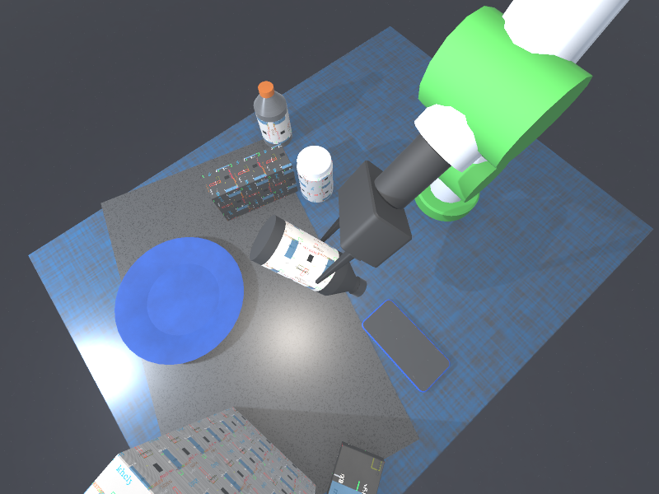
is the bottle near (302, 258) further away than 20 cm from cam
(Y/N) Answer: Y
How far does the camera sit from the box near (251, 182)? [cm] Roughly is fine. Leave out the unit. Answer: 61
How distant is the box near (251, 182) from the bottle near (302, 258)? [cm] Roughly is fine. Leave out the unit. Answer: 25
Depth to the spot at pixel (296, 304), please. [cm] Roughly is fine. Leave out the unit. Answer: 63
